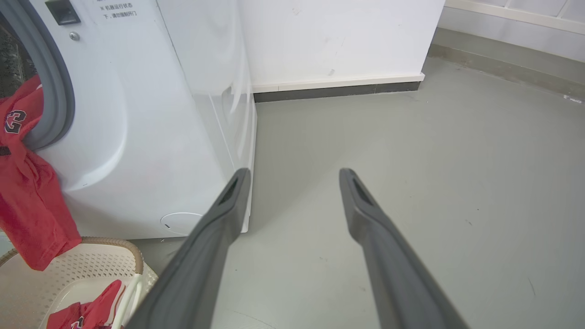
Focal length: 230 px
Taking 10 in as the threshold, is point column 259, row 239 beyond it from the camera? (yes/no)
Yes.
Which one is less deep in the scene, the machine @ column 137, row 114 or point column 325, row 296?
The machine @ column 137, row 114.
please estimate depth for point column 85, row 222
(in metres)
0.441 m.
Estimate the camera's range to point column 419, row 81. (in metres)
0.882 m.
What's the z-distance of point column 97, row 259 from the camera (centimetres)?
42.6 cm.
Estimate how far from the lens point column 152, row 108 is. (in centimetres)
26.2 cm.
